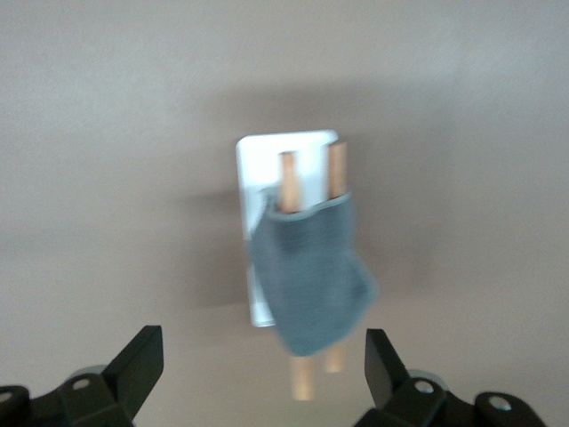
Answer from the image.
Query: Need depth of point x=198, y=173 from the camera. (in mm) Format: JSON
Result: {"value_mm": 378}
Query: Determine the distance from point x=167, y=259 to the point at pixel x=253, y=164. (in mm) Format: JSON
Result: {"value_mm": 152}
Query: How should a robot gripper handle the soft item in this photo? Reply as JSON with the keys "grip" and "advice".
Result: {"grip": "gentle pinch", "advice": "Pinch a loose edge of the fabric and lift slowly so it doesn't snag on what it hangs over."}
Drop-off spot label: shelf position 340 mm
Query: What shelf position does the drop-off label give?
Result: 340 mm
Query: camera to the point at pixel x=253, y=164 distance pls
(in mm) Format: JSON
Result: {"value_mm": 377}
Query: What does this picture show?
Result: A blurry view from above of a blue-grey cloth draped over two wooden rods with a pale rectangular piece beside them, on a plain light surface, with black gripper fingers at the bottom edge.
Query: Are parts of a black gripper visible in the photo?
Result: Yes, they are.
